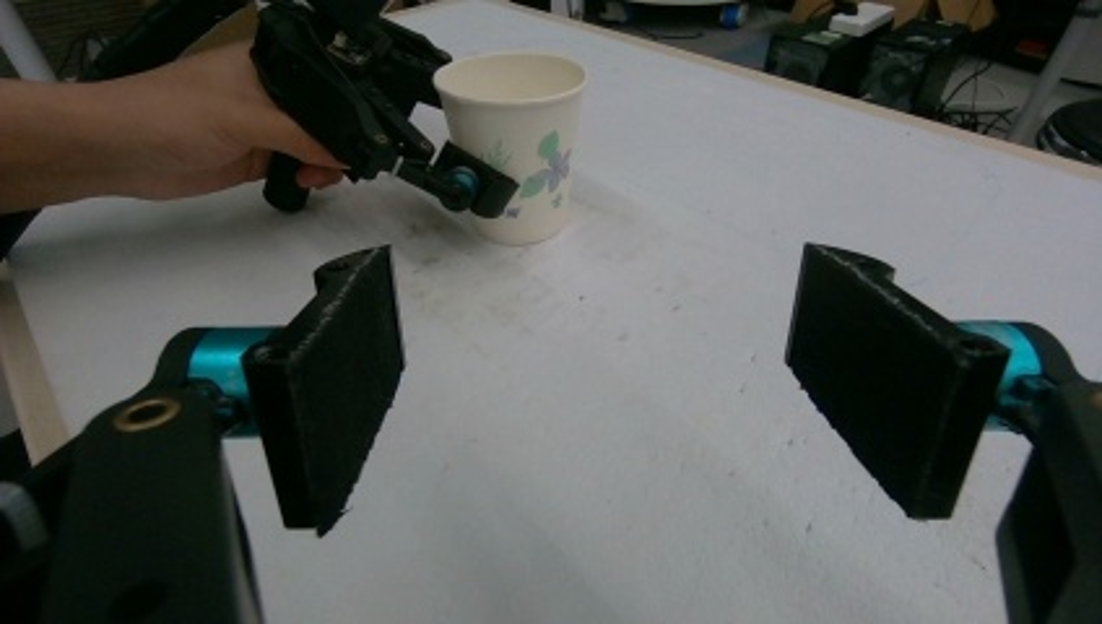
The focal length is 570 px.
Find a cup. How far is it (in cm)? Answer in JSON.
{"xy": [500, 107], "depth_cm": 24.5}
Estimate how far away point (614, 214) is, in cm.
32.2
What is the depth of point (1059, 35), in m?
2.033
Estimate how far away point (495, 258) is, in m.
0.293
